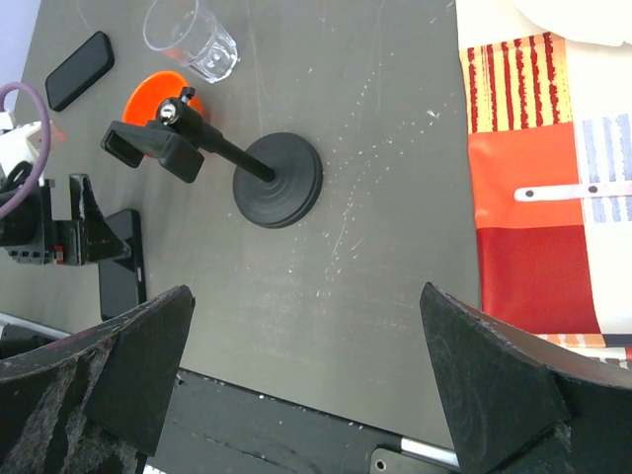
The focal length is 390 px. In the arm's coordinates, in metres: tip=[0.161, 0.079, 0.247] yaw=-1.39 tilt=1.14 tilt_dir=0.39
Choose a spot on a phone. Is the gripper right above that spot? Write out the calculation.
Phone: at (121, 276)
Going straight down, the gripper lands at: (415, 312)
Gap right in the picture ~ -0.381 m
Gap up in the picture ~ 0.050 m
Picture right, in the arm's axes = (cos(yaw), sin(yaw)) = (cos(-1.39), sin(-1.39)) = (0.180, -0.984)
Picture up, in the arm's axes = (-sin(yaw), cos(yaw)) = (0.984, 0.180)
Move = gap right * picture right + gap up * picture up = -0.381 * (0.180, -0.984) + 0.050 * (0.984, 0.180) = (-0.019, 0.384) m
Goal = tip + move = (0.161, 0.079) + (-0.019, 0.384) = (0.142, 0.463) m
Distance to move = sqrt((-0.019)**2 + 0.384**2) = 0.384 m
Lined up (within 0.02 m)? 0.384 >= 0.02, so no
